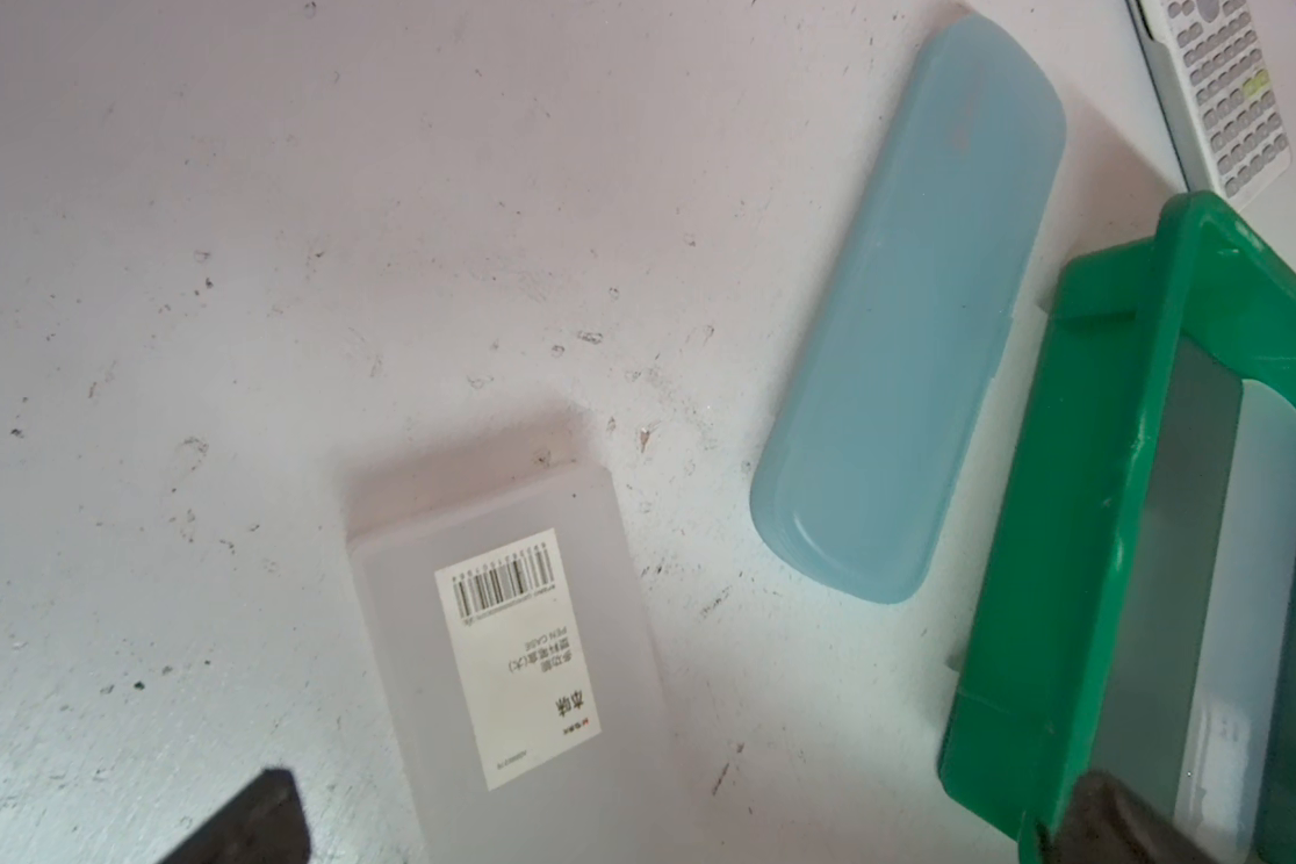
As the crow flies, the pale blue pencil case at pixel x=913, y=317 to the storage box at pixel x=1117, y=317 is 90 mm.
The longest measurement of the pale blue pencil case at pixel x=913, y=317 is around 219 mm.
